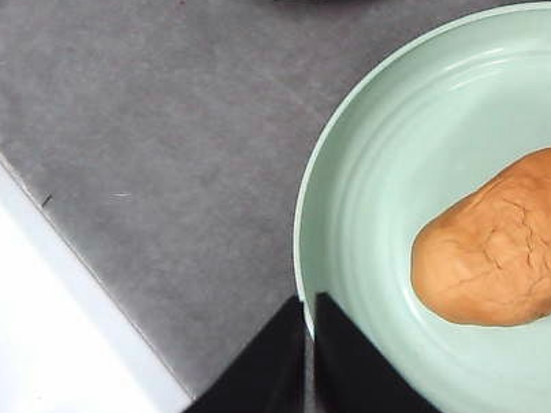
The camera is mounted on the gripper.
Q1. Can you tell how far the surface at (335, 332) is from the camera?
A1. 10.8 centimetres

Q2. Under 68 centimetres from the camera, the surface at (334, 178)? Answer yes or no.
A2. yes

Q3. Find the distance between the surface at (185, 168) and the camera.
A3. 34.1 centimetres

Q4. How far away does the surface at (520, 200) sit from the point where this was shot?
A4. 21.8 centimetres

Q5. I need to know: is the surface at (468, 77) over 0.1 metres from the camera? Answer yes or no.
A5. yes

